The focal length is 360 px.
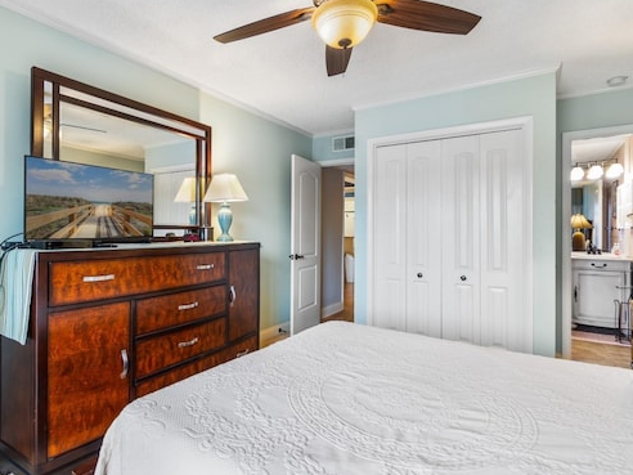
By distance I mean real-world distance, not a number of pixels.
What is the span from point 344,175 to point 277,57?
3291mm

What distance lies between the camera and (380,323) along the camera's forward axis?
3.68 m

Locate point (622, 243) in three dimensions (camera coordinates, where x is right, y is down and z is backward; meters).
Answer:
(3.91, 0.07, -5.03)

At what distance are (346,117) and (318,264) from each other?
1.83 meters

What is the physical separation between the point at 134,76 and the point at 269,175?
5.94ft

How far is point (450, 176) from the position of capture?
3383 mm

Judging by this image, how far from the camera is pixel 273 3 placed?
6.46 feet

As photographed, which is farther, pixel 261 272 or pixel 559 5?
pixel 261 272

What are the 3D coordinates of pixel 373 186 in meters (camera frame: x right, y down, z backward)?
(0.56, -0.52, -3.69)

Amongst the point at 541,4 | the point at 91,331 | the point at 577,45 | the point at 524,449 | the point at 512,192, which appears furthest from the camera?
the point at 512,192

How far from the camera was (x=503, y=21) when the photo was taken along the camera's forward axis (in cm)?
229

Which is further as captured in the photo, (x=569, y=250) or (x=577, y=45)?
(x=569, y=250)

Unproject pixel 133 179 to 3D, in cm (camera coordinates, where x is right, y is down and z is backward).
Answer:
(-121, -38, -226)

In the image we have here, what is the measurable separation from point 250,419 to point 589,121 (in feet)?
13.1

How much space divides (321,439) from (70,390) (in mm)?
1421

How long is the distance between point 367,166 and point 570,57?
1741 millimetres

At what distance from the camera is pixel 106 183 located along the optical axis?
210 cm

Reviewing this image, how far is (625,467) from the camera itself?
0.97 meters

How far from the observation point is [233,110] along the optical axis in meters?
3.54

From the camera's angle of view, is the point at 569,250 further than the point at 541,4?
Yes

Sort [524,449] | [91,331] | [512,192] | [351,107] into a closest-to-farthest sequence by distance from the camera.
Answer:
[524,449]
[91,331]
[512,192]
[351,107]

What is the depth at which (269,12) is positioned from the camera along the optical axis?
2.06 meters

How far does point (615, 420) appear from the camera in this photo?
1.21 metres
